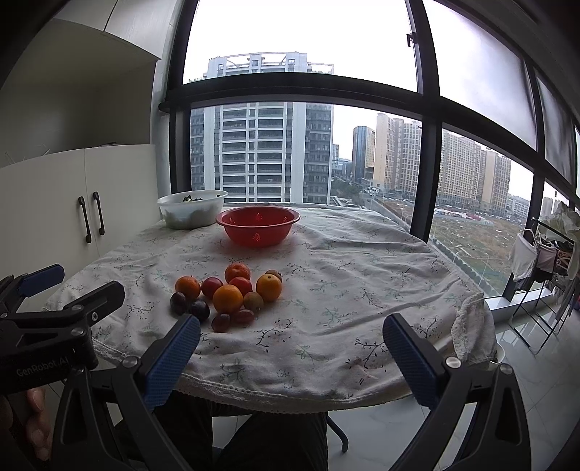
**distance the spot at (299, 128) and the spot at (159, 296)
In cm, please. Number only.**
87.0

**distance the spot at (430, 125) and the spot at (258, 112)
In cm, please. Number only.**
79.2

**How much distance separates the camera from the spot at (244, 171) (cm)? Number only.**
94.5

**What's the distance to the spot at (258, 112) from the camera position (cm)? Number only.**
82.9

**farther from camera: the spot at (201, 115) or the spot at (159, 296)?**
spot at (201, 115)

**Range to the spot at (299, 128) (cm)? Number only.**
87.0

